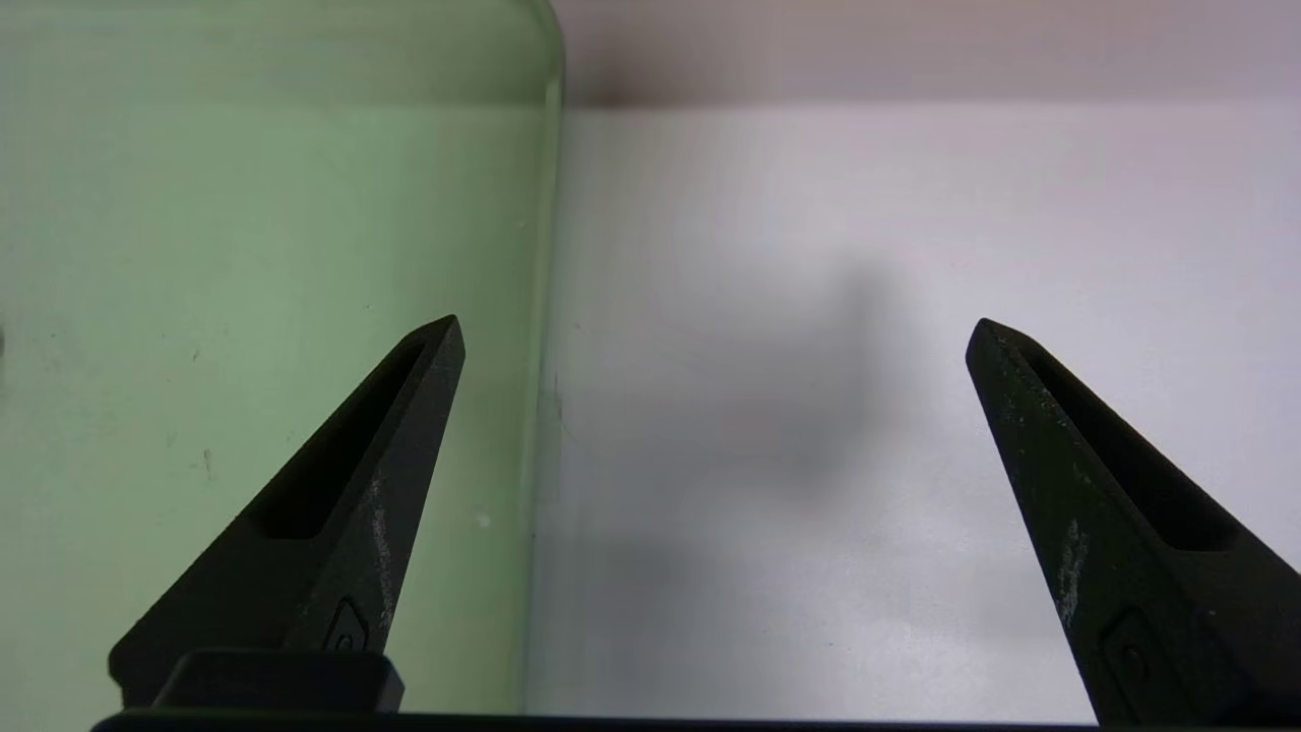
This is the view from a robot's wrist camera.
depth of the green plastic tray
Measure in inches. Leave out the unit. 8.2
